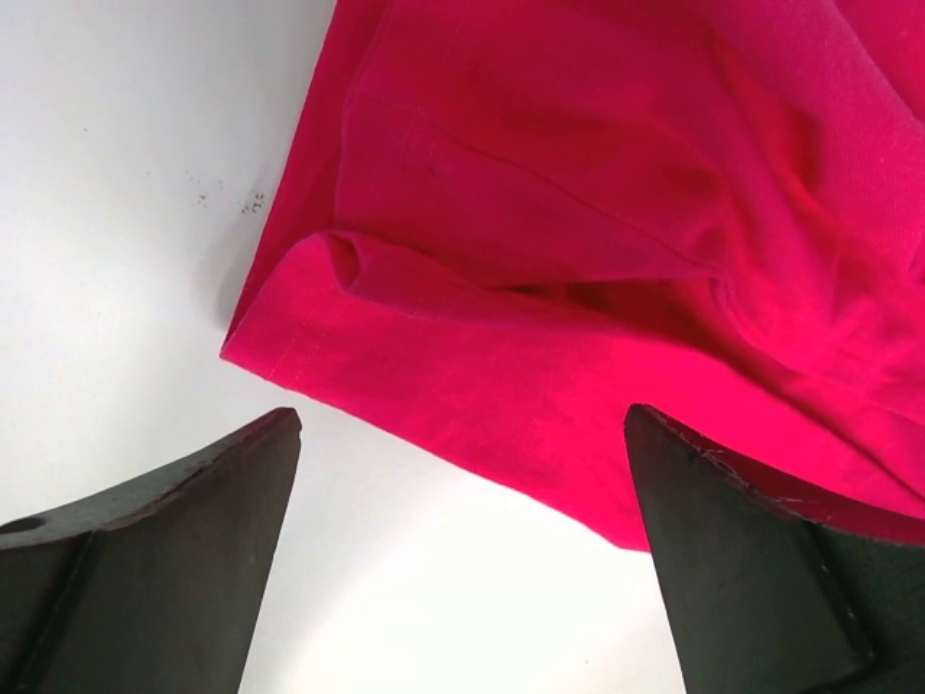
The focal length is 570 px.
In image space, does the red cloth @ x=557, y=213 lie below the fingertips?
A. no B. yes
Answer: A
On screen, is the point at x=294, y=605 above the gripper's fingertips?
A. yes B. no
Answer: B
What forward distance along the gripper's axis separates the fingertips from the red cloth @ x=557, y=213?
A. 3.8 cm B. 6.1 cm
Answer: A
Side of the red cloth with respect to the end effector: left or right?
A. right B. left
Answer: A
